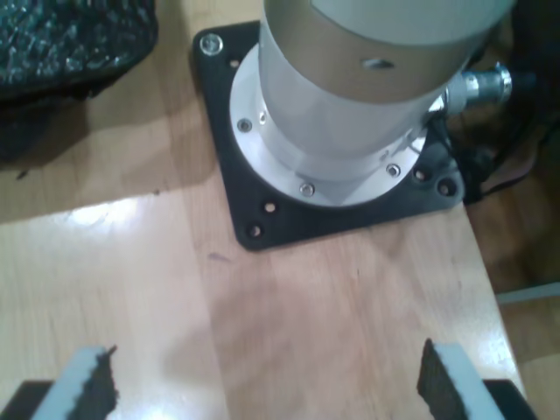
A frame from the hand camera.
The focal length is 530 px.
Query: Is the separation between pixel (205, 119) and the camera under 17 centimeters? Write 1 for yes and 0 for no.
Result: 0
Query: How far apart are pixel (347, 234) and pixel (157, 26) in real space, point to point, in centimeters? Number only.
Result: 15.9
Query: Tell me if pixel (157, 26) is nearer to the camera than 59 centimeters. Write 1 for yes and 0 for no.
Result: 1
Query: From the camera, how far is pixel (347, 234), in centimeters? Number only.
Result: 32.6
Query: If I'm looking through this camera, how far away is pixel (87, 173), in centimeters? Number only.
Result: 31.7
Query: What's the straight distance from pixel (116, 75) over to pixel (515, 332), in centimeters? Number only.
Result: 104.3
